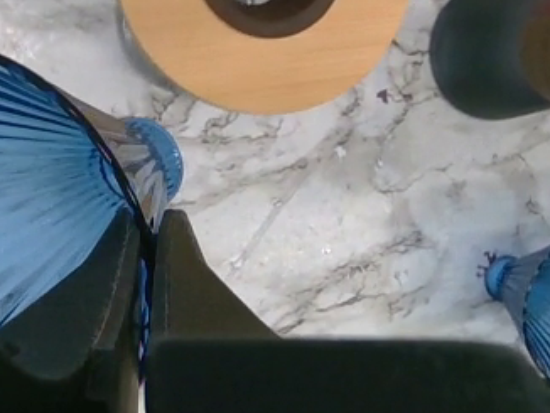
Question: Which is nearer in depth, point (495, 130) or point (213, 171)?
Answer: point (213, 171)

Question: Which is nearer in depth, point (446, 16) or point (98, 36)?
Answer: point (98, 36)

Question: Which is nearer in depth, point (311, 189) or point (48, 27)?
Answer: point (48, 27)

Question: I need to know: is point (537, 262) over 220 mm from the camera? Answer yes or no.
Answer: yes

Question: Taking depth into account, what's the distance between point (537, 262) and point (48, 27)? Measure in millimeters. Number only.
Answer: 309

